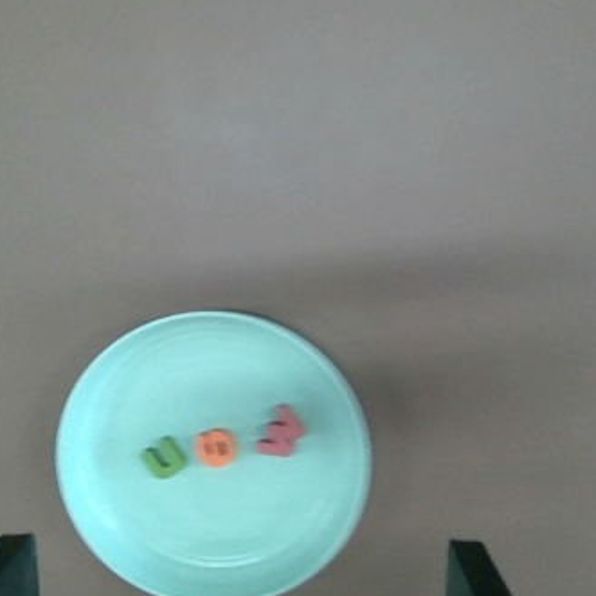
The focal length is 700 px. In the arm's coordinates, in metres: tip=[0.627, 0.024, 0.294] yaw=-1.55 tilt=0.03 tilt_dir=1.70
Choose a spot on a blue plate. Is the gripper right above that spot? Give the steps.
Blue plate: at (240, 532)
Where the gripper would land: (287, 343)
Gap right in the picture: about -0.034 m
Gap up in the picture: about -0.132 m
Picture right, in the arm's axes = (cos(yaw), sin(yaw)) = (cos(-1.55), sin(-1.55)) = (0.021, -1.000)
Picture up, in the arm's axes = (-sin(yaw), cos(yaw)) = (1.000, 0.021)
Move = gap right * picture right + gap up * picture up = -0.034 * (0.021, -1.000) + (-0.132) * (1.000, 0.021) = (-0.133, 0.031) m
Goal = tip + move = (0.627, 0.024) + (-0.133, 0.031) = (0.494, 0.055) m
Length of the move = sqrt((-0.133)^2 + 0.031^2) = 0.137 m
Lined up (within 0.02 m)? 0.137 >= 0.02, so no
